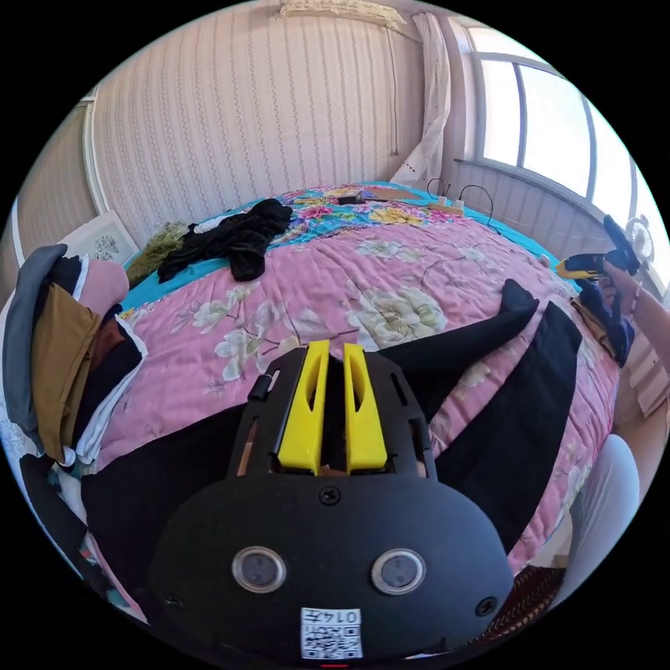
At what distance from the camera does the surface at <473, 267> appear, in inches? In camera coordinates, the surface at <473, 267> has a depth of 17 in.
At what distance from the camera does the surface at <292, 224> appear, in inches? In camera coordinates, the surface at <292, 224> has a depth of 28 in.
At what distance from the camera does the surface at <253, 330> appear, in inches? In camera coordinates, the surface at <253, 330> has a depth of 13 in.
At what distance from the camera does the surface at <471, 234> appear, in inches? In camera coordinates, the surface at <471, 234> has a depth of 23 in.
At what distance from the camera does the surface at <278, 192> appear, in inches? In camera coordinates, the surface at <278, 192> has a depth of 51 in.
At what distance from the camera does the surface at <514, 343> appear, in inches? In camera coordinates, the surface at <514, 343> has a depth of 10 in.
